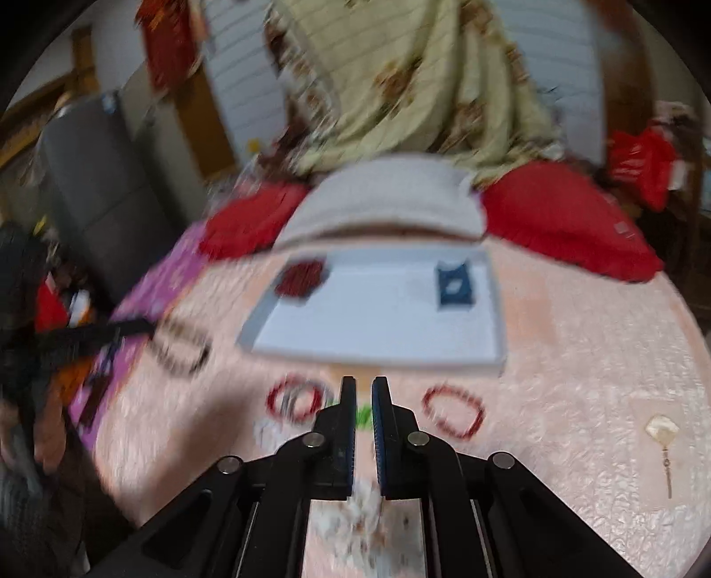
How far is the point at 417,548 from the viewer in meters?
0.160

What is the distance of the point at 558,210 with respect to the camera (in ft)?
1.171

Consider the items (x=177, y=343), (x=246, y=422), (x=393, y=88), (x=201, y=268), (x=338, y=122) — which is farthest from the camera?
(x=338, y=122)

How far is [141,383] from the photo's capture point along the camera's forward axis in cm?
37.4

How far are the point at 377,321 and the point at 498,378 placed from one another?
16.9 cm

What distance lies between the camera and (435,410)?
253 mm

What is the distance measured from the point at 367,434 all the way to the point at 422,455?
0.647 feet

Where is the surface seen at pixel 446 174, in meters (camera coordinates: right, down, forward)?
(0.181, -0.289, 0.489)

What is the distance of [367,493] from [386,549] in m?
0.057

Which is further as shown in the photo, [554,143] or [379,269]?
[554,143]

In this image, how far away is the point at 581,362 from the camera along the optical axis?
23.4 centimetres

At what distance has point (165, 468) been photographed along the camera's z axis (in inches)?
9.77

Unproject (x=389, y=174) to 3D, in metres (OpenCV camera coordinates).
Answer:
(0.062, -0.278, 0.485)

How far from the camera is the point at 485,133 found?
2.373ft

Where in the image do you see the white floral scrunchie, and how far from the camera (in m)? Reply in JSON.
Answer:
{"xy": [355, 515], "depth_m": 0.194}

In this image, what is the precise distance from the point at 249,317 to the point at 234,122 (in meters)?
1.276

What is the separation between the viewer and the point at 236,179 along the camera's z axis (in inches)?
39.81

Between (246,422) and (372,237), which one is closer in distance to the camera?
(246,422)
